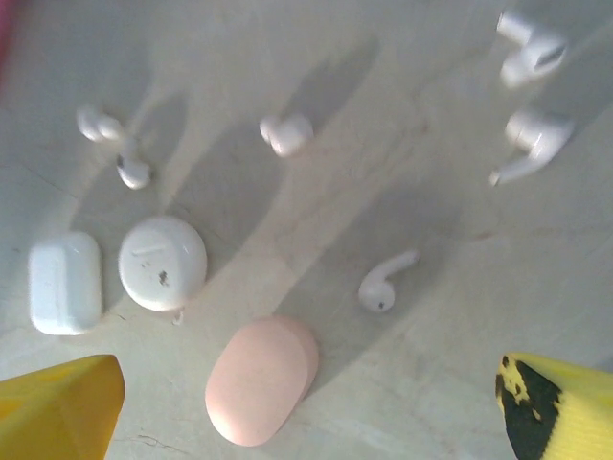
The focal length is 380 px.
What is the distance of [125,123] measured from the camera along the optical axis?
0.749 feet

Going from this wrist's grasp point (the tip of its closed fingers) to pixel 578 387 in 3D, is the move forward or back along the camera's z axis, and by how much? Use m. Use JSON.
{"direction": "back", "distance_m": 0.023}

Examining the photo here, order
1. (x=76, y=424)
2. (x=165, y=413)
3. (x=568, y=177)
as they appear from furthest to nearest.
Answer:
(x=165, y=413) > (x=568, y=177) > (x=76, y=424)

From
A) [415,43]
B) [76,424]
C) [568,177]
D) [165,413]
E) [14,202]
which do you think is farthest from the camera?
[14,202]

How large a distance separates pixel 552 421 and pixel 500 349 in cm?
9.0

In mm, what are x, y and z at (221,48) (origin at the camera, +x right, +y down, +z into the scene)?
(-45, -102, 209)

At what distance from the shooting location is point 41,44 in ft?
0.841

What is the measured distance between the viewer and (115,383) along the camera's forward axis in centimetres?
9.1

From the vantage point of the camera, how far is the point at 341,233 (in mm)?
181

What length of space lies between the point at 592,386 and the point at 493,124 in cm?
12.2

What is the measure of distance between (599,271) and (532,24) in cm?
10.7

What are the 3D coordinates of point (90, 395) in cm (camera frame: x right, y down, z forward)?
(-4.6, 3.6, 8.1)

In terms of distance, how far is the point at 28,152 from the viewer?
0.254 meters

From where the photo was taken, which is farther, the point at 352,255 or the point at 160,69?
the point at 160,69

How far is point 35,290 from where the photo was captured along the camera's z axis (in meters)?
0.213

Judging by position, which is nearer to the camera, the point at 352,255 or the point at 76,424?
the point at 76,424

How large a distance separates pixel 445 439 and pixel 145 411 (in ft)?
0.522

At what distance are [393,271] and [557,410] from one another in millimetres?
99

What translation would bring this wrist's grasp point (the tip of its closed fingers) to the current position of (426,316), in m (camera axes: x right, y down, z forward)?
(0.054, 0.003, 0.073)

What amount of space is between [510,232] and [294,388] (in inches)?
4.47

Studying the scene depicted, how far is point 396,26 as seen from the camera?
17.8 cm

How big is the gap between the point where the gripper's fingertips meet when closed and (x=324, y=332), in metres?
0.090

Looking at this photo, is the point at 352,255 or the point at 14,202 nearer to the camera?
the point at 352,255

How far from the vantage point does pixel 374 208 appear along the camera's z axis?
0.579ft

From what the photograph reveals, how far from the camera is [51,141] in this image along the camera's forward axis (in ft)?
0.813

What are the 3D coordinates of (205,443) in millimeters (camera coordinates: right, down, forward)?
(-51, 112, 197)

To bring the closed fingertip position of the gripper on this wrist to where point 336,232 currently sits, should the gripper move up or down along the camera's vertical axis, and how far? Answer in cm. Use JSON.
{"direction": "up", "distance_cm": 3.5}
